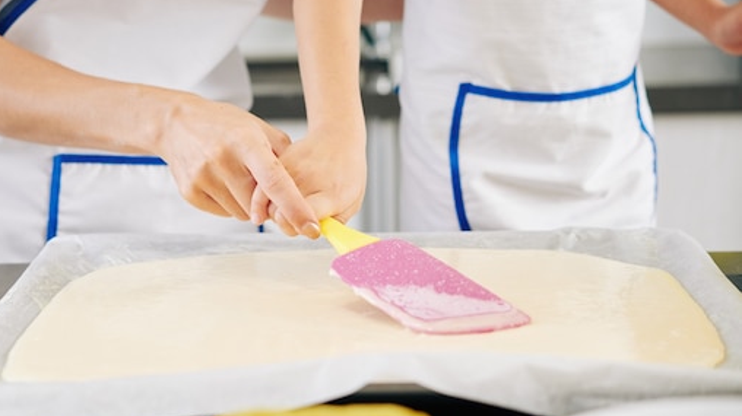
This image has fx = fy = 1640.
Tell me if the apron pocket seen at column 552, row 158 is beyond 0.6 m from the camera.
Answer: Yes.
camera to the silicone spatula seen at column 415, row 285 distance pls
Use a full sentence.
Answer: The camera sees the silicone spatula seen at column 415, row 285 at a depth of 0.898 m.
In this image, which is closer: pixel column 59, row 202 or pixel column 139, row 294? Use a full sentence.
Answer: Between pixel column 59, row 202 and pixel column 139, row 294, the one more in the foreground is pixel column 139, row 294.
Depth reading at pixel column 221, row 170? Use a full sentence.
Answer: The distance between the camera and pixel column 221, row 170 comes out to 0.918 m.
